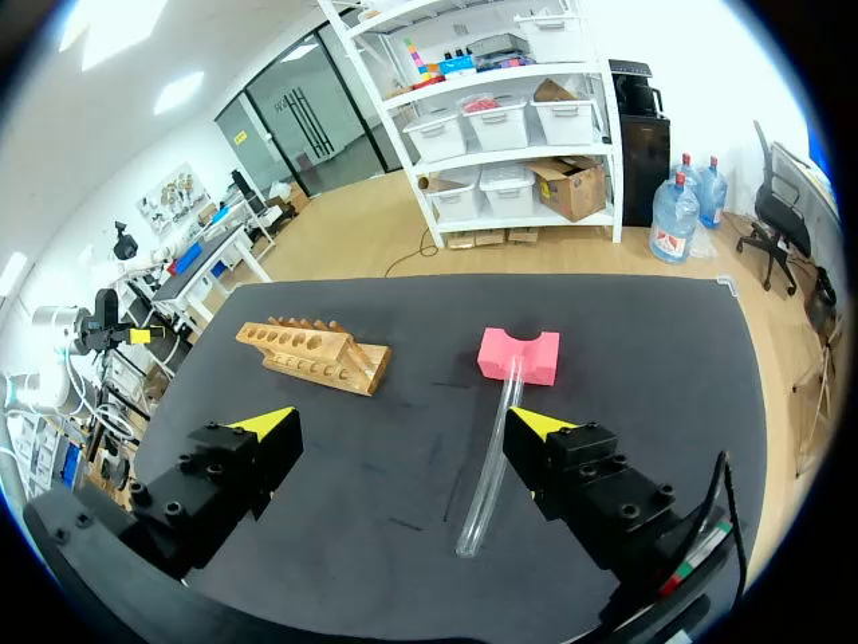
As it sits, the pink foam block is 4.3 cm tall.
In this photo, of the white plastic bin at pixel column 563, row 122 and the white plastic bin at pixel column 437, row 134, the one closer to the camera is the white plastic bin at pixel column 563, row 122.
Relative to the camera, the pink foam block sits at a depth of 25.0 cm.
